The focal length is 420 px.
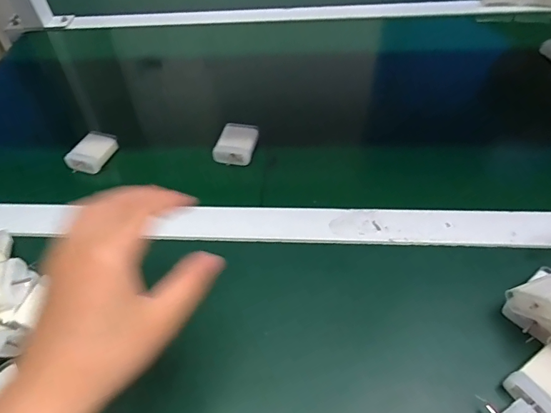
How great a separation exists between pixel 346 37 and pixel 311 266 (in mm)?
1115

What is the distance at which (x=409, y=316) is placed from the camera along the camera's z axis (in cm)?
37.7

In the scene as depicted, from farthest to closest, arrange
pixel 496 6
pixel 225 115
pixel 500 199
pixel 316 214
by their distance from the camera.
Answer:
pixel 225 115 → pixel 500 199 → pixel 496 6 → pixel 316 214

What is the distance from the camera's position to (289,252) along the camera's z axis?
41.2cm

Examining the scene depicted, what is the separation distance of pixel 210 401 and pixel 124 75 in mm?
1739

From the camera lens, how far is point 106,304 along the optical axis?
8.33 inches

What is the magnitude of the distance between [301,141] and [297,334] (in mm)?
1329

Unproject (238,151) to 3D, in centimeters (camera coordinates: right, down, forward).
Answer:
(-4.2, -6.2, 46.9)

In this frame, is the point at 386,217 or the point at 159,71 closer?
the point at 386,217

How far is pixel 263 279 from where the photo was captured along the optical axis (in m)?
0.410

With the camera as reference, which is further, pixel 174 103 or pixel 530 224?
pixel 174 103

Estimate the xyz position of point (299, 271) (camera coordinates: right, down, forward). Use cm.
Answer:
(2.3, 6.3, 41.1)

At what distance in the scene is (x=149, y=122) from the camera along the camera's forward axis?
6.297 feet

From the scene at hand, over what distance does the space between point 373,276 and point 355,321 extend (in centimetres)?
4.6

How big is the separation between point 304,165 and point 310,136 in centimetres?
12.0

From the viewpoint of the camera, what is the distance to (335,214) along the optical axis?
419 mm

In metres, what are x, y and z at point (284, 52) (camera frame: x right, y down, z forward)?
(0.032, -0.545, 1.483)

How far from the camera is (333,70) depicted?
4.701ft

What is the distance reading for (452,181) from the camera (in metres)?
1.270

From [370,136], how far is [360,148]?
81mm

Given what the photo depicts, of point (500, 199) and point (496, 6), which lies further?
point (500, 199)

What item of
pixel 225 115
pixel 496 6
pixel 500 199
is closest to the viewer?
pixel 496 6

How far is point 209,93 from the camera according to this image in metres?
1.756
